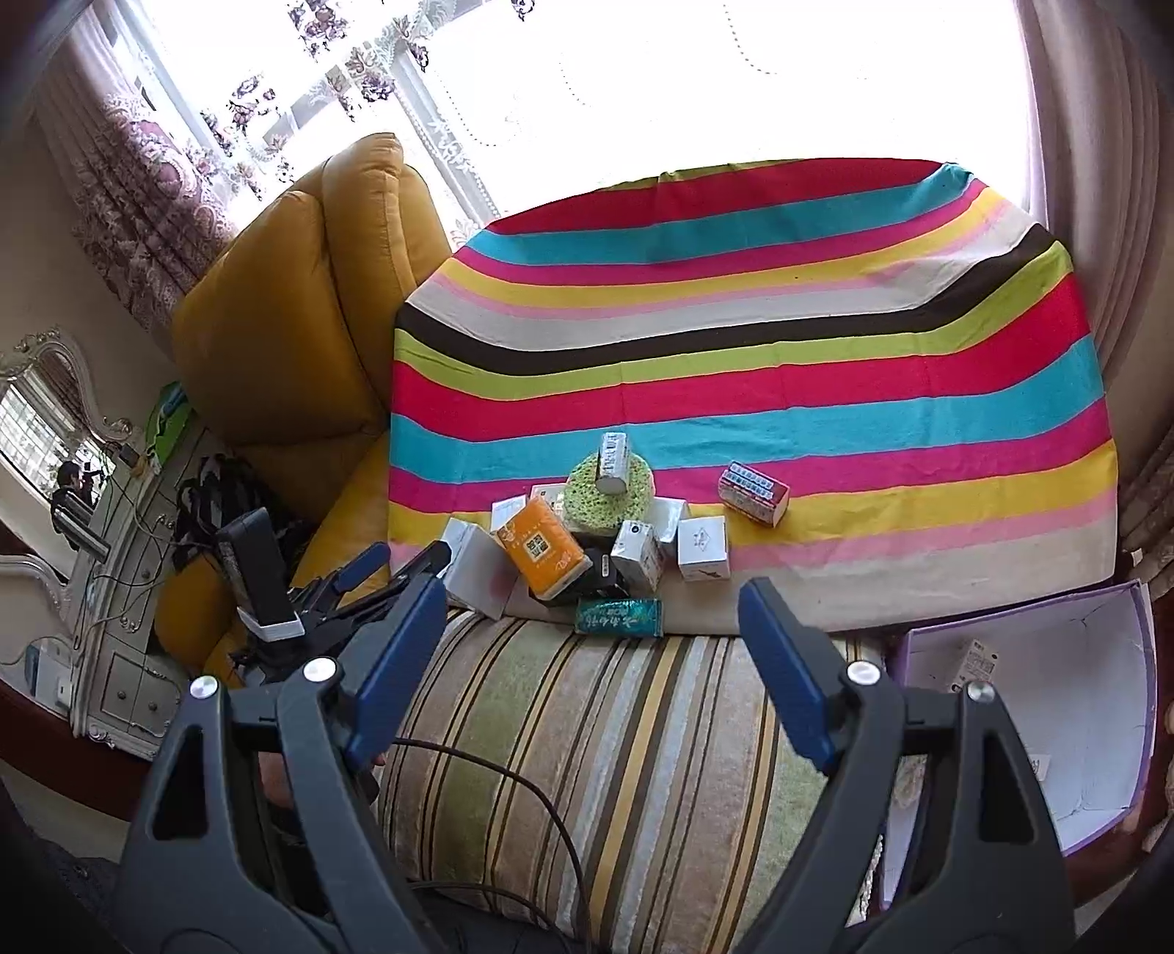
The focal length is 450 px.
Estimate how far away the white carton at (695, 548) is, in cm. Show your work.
Actual size ~ 4.1 cm
Edge pixels: (677, 550), (728, 546)
Size in pixels = sqrt((728 - 677)**2 + (550 - 546)**2) = 51 px
Depth = focal length * actual size / size in pixels = 450 * 4.1 / 51 = 36.2 cm
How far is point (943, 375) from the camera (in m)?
0.384
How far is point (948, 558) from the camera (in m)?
0.287
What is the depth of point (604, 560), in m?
0.369
